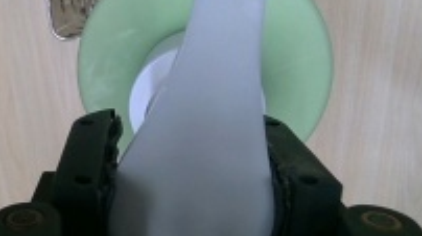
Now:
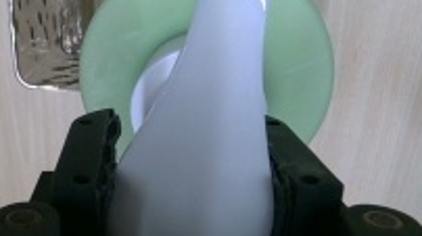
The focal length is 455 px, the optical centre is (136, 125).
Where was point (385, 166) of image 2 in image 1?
[346, 91]
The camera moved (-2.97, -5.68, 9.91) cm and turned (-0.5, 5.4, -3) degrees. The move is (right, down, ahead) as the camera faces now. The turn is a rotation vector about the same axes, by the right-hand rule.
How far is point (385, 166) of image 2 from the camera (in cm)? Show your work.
In image 1: (346, 91)
Lens distortion: small
With the camera's turn undone = (346, 91) rotated by (0.5, -5.4, 3) degrees = (298, 98)
Disparity in x = 298 - 385 = -87 px
Pixels from centre = 298 - 136 = 162 px
Depth = (focal length * move right - pixels from centre * move ahead) / disparity = (455 * (-2.97) - 162 * 9.91) / (-87) = (-1351.35 - 1605.42) / (-87) = -2956.77 / (-87) = 34.0 cm
